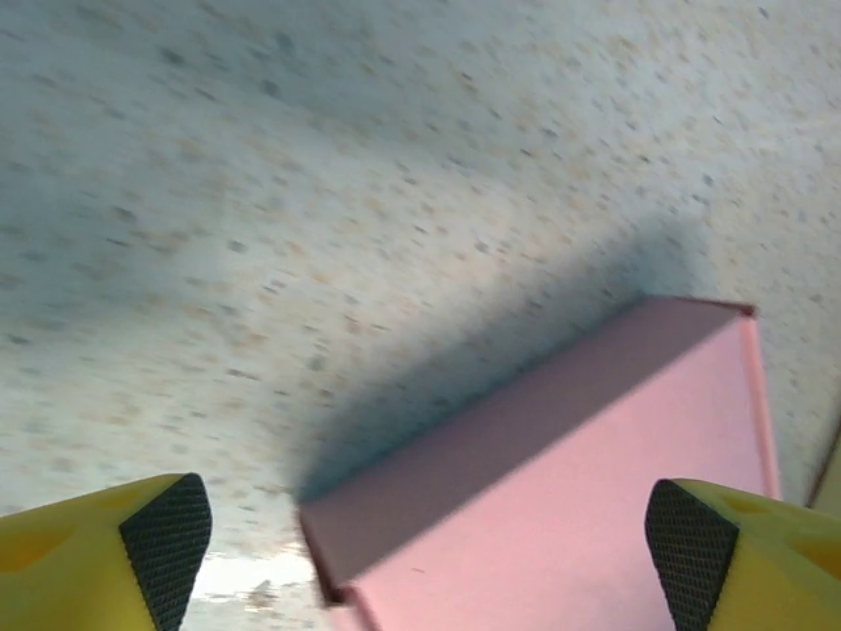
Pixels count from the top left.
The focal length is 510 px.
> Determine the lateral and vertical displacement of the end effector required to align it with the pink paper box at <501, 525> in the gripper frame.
To line the gripper up with the pink paper box at <501, 525> in its own frame, it should move 1.9 centimetres to the right and 3.7 centimetres down.
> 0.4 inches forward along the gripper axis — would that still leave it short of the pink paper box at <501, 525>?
yes
